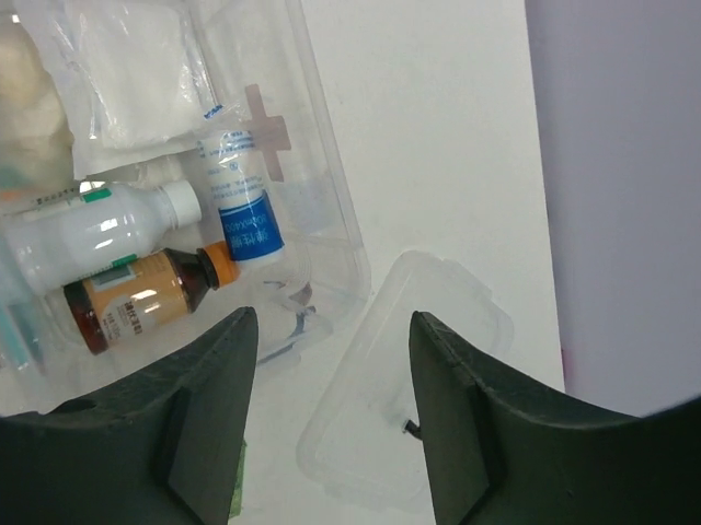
(1) Robot, is the brown bottle under 30 centimetres from your finger tips? Reply YES or NO.
Solution: YES
